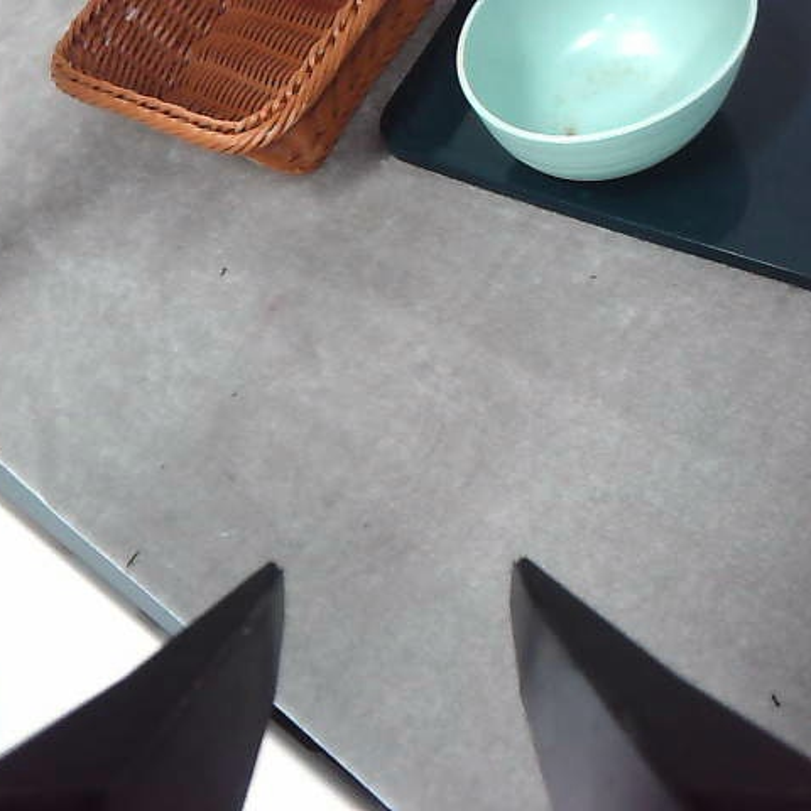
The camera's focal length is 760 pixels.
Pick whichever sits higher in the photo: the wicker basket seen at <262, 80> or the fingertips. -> In the photo, the wicker basket seen at <262, 80> appears higher than the fingertips.
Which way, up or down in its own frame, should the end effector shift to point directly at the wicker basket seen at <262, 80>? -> The gripper should go up.
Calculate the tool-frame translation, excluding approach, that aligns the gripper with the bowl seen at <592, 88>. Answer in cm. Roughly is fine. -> Shift 10 cm to the right and 8 cm up.
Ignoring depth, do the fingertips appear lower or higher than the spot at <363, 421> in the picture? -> The fingertips are lower in the picture.
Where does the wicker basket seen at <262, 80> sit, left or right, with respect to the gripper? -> Left.
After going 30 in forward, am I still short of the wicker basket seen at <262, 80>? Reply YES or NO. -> NO
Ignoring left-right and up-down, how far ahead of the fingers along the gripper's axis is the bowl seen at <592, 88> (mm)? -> Something like 297 mm.
